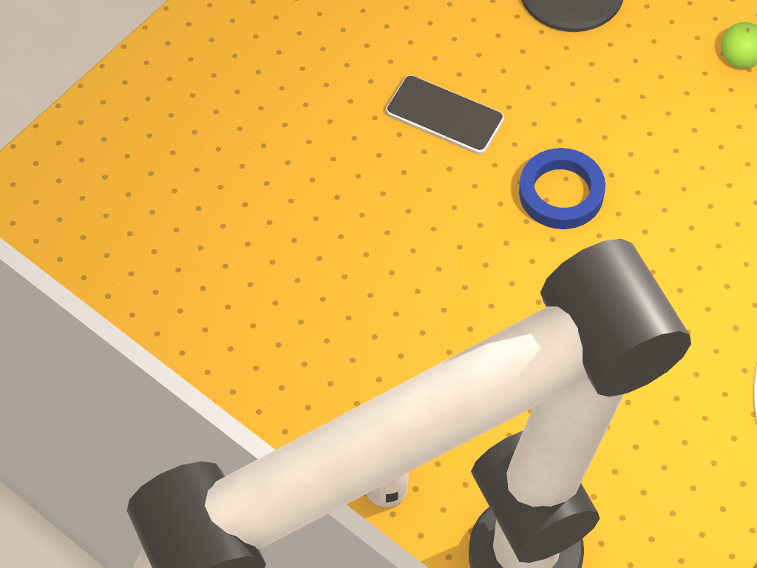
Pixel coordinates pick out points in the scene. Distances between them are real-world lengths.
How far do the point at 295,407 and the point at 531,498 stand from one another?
0.437 meters

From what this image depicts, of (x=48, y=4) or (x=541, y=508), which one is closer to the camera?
(x=541, y=508)

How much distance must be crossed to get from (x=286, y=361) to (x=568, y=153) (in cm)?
47.9

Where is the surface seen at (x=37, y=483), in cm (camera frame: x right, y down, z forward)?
(-50.7, 29.6, 289.7)

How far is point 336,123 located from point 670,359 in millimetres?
905

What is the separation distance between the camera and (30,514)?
9.983ft

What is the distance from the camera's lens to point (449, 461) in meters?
2.413

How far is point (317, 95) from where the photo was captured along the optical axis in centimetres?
269.1

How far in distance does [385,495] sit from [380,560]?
32.3 cm

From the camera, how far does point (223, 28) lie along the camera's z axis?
2750 mm

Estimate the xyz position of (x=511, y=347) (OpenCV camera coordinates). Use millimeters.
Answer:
(128, 61, 1870)

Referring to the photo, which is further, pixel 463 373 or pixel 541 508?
pixel 541 508

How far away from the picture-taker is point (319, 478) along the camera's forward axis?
1.898m

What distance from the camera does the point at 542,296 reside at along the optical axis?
1898 mm

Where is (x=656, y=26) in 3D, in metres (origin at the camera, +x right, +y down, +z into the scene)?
(0.393, -0.363, 2.747)

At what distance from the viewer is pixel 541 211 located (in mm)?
2566

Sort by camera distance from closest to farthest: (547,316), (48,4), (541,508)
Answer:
(547,316), (541,508), (48,4)

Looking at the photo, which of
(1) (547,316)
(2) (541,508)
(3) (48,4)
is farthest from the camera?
(3) (48,4)

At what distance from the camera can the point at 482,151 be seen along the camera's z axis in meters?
2.636

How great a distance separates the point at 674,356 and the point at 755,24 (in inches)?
37.14

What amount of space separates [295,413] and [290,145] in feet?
1.329

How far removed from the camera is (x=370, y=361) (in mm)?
2483
